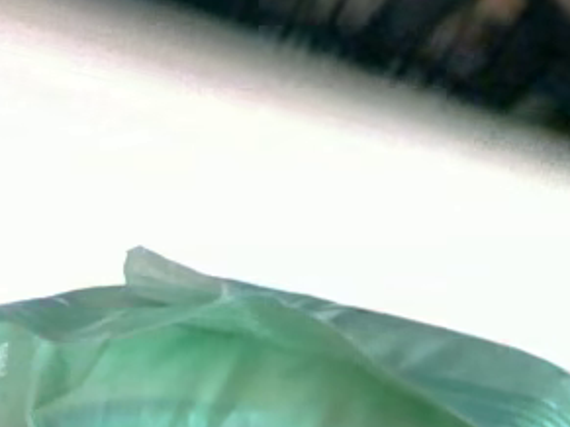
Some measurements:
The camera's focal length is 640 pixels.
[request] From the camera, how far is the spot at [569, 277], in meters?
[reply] 0.354
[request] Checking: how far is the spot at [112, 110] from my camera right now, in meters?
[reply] 0.286
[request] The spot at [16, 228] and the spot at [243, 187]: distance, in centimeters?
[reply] 11.4
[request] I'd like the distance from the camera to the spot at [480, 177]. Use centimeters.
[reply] 33.2
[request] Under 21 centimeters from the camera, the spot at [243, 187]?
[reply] No
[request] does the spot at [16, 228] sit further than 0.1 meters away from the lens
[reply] Yes
